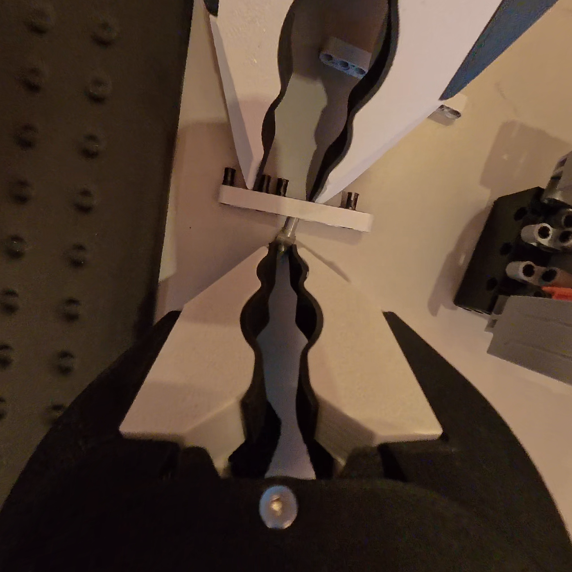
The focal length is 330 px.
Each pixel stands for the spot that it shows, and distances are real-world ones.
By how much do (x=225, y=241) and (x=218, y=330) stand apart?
0.075m

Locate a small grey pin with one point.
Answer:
(287, 239)

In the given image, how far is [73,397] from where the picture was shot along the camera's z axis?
0.436 ft

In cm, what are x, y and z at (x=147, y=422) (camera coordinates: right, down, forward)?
(-2.7, 2.7, 6.5)

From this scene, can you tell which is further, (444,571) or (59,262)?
(59,262)

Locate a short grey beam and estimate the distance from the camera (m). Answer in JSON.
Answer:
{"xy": [344, 59], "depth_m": 0.145}

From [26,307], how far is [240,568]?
13.2 cm

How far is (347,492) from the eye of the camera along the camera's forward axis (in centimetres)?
5.2

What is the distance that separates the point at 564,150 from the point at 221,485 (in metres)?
0.208

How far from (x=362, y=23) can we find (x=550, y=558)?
19.2 cm

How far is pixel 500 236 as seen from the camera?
14.7 cm

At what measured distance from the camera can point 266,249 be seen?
126 mm

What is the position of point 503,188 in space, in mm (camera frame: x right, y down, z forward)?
(106, -48, 162)

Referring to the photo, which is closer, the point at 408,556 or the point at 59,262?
the point at 408,556

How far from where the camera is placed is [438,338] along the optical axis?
165mm

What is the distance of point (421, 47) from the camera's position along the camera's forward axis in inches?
3.48

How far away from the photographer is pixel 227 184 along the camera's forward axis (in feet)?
0.482

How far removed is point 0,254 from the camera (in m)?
0.127
